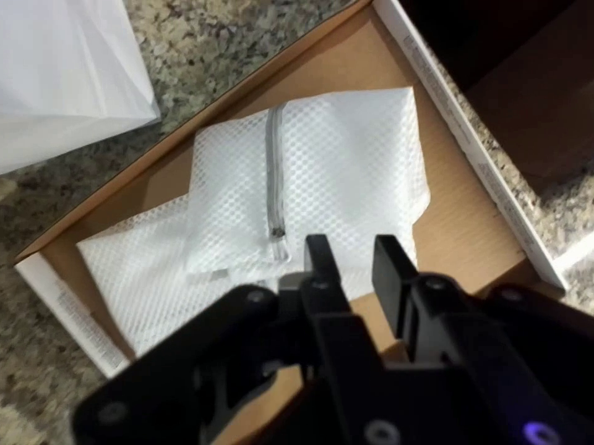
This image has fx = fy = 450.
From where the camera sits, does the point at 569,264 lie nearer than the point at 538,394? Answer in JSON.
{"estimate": false}
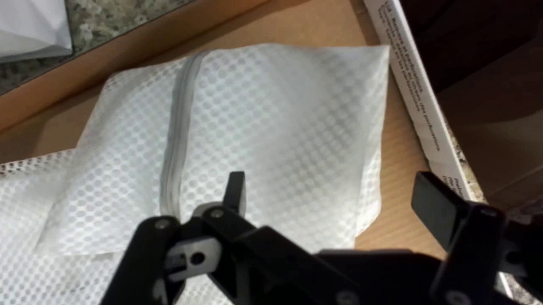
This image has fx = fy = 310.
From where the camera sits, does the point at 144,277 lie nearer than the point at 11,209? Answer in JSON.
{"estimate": true}
